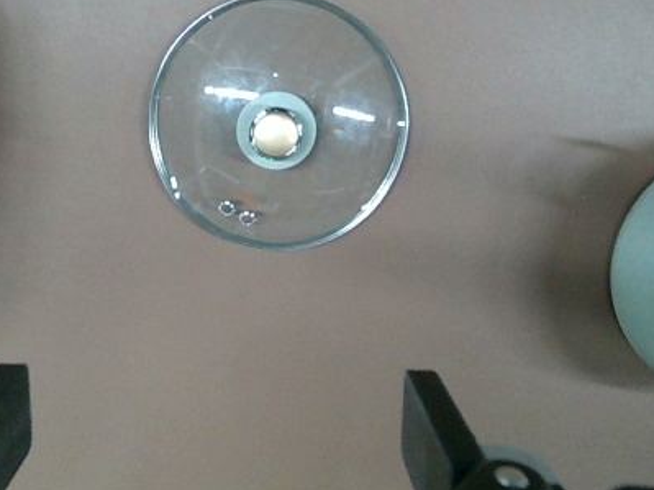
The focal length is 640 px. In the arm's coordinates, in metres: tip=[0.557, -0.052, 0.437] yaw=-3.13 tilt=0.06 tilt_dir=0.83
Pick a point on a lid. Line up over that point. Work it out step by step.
Lid: pixel (279, 120)
Spot straight below the gripper: (266, 168)
Gap right in the picture ≈ 0.015 m
Gap up in the picture ≈ 0.049 m
Picture right, in the arm's axes = (cos(yaw), sin(yaw)) = (cos(-3.13), sin(-3.13)) = (-1.000, -0.012)
Picture up, in the arm's axes = (-sin(yaw), cos(yaw)) = (0.012, -1.000)
Move = gap right · picture right + gap up · picture up = 0.015 · (-1.000, -0.012) + 0.049 · (0.012, -1.000) = (-0.014, -0.049) m
New position = tip + move = (0.557, -0.052) + (-0.014, -0.049) = (0.543, -0.101) m
Length of the move = √((-0.014)² + (-0.049)²) = 0.051 m
Lined up before the move (within 0.02 m)? 0.051 ≥ 0.02, so no
